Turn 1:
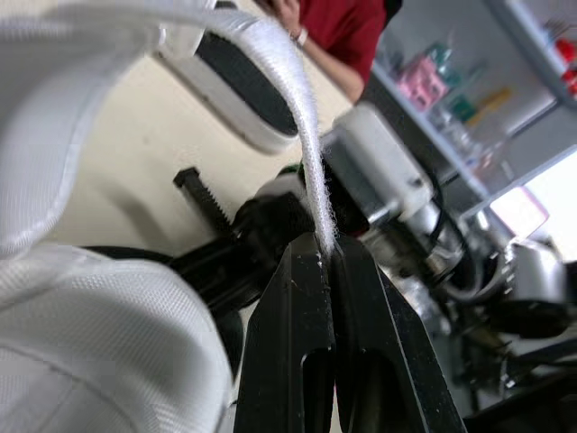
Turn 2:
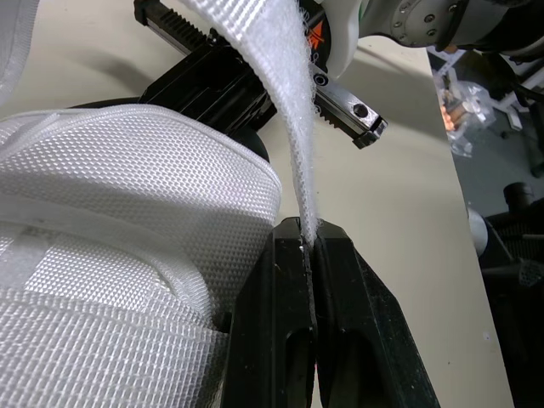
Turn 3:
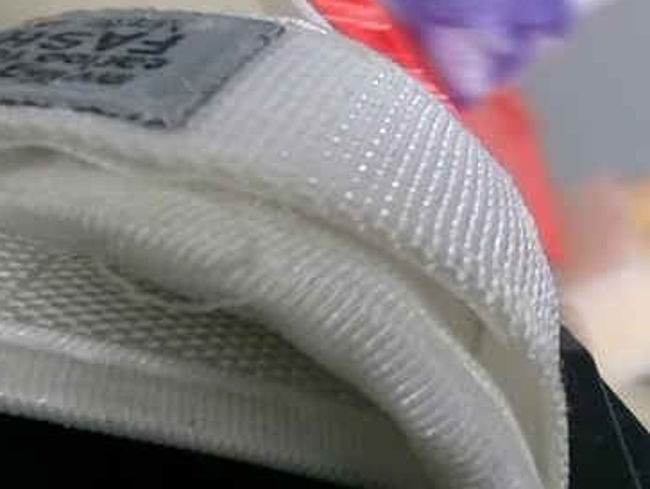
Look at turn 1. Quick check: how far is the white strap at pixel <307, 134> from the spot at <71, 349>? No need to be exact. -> ~8 cm.
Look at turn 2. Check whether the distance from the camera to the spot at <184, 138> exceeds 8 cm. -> Yep.
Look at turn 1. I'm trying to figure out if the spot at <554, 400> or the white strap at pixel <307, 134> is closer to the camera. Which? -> The white strap at pixel <307, 134>.
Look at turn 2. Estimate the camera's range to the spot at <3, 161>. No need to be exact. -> ~9 cm.
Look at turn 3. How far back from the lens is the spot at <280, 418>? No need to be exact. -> ~6 cm.
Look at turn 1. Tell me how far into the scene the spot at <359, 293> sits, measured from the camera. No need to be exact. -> ~7 cm.
